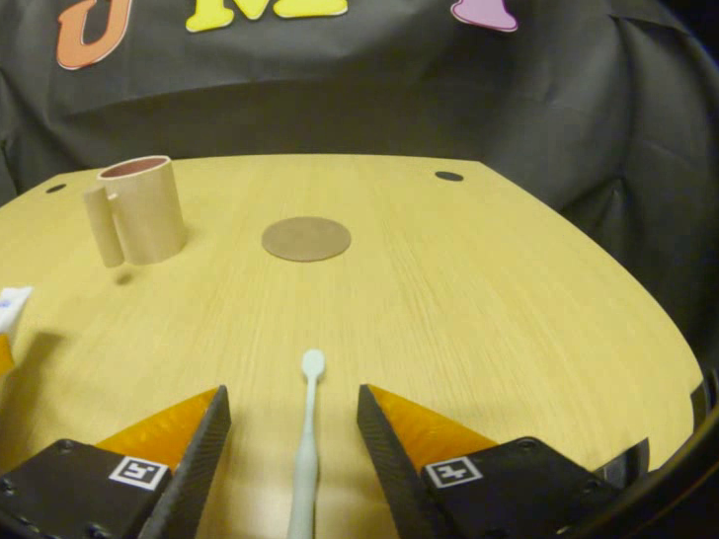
<question>hey which is further back, the spot at pixel <282, 280> or the spot at pixel <85, 431></question>
<answer>The spot at pixel <282, 280>.</answer>
<question>How far back from the lens is the spot at pixel <172, 239>?</question>
<answer>273 millimetres.</answer>
<question>how much farther is the spot at pixel <316, 274> compared to the spot at pixel <300, 369></question>
<answer>90 millimetres.</answer>
